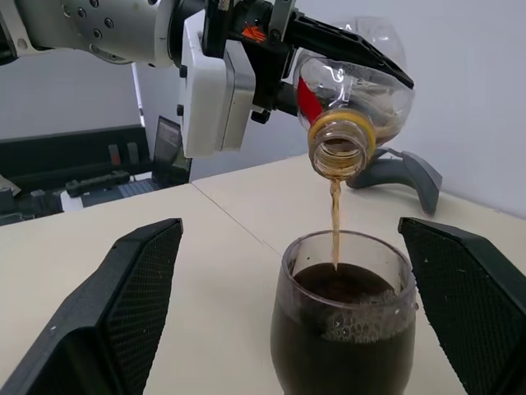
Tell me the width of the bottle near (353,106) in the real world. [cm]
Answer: 5.1 centimeters
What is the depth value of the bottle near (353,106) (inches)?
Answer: 5.8 inches
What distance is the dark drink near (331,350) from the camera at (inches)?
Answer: 5.2 inches
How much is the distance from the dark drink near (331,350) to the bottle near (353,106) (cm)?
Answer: 10.6 centimeters
